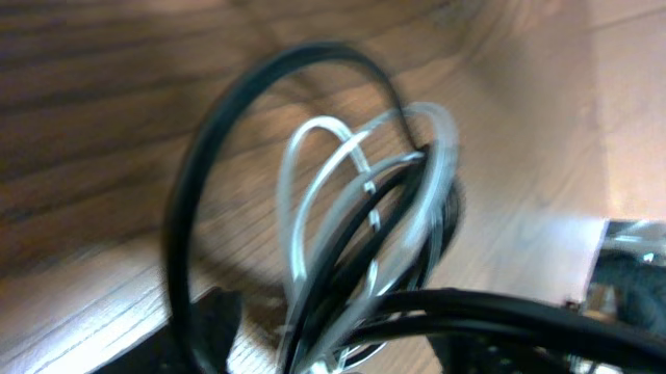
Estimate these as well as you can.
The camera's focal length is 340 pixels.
1. I'd like the distance from the camera to the point at (180, 91). Reply in plain English.
Depth: 127 mm.
2. How far away from the viewer does the point at (282, 74) sit? Reply in plain English.
Maybe 158 mm.
3. Between the point at (62, 263) and the point at (541, 94), how far is it? Reply in plain English.
roughly 488 mm
4. In this image, is the point at (110, 275) over 50 mm away from the camera? Return a boolean.
True
5. Is the point at (87, 134) at a shallower depth than the point at (457, 54)? Return a boolean.
True
6. What's the camera's distance to the point at (62, 263)? Reply in plain English.
I'd say 103 mm.
7. Work out how far the point at (110, 275) is from the point at (87, 134). Reply in plain English.
Roughly 47 mm.
